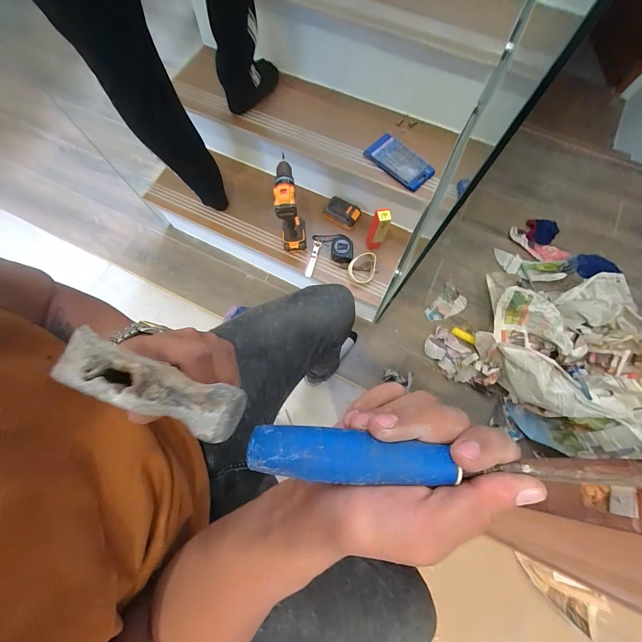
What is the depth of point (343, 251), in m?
0.89
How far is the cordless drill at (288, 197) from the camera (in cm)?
83.8
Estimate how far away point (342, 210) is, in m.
0.93
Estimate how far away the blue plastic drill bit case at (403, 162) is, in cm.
80.3
